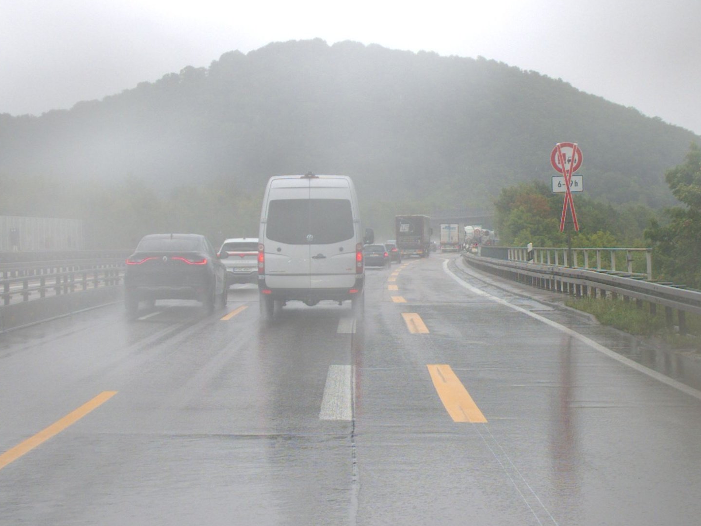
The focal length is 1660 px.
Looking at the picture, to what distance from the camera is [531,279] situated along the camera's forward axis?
125 ft

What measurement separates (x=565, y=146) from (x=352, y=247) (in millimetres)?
9849

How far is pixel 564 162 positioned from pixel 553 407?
558cm

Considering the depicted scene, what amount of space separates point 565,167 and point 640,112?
6.90 feet

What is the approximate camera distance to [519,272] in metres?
38.3

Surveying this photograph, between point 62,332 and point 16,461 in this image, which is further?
point 62,332

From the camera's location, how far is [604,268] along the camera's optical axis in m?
38.0

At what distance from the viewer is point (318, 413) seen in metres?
29.7

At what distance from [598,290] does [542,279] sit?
3158 mm

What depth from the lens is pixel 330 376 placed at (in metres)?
29.7

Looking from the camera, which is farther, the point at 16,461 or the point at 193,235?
the point at 193,235

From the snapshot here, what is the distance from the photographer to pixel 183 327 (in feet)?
106

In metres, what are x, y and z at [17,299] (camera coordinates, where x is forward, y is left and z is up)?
(27.05, 5.42, -0.58)

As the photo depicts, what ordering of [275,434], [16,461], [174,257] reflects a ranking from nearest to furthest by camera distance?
[16,461]
[275,434]
[174,257]

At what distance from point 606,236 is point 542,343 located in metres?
2.84

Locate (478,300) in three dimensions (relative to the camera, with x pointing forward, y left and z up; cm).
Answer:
(3837, -295, -86)

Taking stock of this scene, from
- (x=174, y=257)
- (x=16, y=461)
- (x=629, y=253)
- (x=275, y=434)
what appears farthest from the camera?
(x=629, y=253)

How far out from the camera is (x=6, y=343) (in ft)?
83.8

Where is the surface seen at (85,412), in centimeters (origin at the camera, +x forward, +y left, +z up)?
(1466, 234, -131)

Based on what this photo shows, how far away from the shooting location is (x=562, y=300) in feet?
125

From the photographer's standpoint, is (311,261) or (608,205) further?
(608,205)

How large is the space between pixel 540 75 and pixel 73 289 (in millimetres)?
12528

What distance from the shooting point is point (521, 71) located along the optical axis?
38.0m
